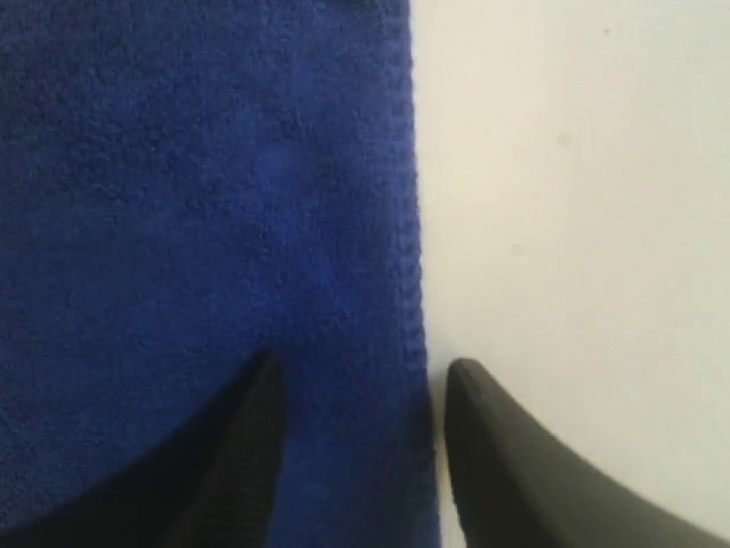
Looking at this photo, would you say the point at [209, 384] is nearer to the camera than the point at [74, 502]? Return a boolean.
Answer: false
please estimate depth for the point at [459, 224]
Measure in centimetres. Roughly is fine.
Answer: 12
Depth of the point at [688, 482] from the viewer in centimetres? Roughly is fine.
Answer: 13
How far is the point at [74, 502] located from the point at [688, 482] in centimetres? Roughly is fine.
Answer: 13
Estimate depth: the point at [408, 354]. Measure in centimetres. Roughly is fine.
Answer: 12
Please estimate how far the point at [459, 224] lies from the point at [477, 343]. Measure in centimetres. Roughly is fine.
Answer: 3
